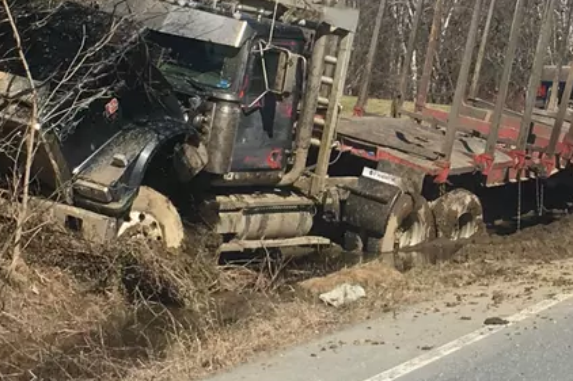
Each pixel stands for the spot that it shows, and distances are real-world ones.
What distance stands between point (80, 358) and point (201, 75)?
129 inches

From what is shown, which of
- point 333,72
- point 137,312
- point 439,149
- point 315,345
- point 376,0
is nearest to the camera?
point 315,345

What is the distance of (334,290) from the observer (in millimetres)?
9830

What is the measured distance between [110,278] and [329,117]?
10.8 ft

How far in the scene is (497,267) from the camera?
11.2 metres

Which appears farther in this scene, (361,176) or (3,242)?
(361,176)

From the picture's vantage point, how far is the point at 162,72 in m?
10.6

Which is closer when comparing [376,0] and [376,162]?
[376,162]

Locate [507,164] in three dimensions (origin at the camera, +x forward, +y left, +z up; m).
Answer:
(14.32, -2.88, 0.33)

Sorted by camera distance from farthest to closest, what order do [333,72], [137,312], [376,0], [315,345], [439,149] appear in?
1. [376,0]
2. [439,149]
3. [333,72]
4. [137,312]
5. [315,345]

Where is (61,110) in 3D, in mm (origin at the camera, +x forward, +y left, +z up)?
(9709, 1955, 702)

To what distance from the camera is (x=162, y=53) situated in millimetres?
10476

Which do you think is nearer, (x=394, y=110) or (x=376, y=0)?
(x=394, y=110)

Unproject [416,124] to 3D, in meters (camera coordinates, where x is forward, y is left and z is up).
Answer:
(15.57, -1.84, 0.94)

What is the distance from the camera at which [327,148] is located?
11.9 m

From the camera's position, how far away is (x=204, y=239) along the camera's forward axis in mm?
10546

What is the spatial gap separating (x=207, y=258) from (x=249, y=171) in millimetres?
1102

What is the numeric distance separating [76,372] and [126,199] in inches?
79.4

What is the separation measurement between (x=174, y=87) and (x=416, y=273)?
3.07 metres

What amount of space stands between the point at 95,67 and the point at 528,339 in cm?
411

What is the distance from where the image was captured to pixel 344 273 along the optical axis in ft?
36.7

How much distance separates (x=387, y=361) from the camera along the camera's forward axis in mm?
7532

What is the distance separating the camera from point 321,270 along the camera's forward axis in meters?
11.9
